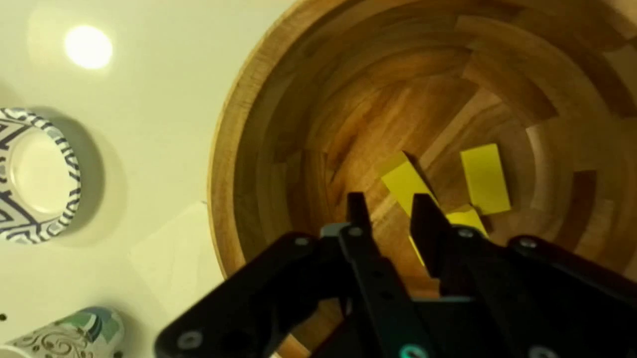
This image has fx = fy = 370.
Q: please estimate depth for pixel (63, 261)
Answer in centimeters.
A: Approx. 44.8 centimeters.
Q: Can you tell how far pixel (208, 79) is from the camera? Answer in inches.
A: Approx. 15.0 inches.
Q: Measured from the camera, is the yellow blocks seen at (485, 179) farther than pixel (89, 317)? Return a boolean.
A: False
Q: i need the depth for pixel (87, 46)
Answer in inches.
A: Approx. 15.8 inches.
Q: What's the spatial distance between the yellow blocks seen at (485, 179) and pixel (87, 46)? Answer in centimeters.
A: Approx. 42.4 centimeters.
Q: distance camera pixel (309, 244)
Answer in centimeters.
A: Approx. 12.0 centimeters.
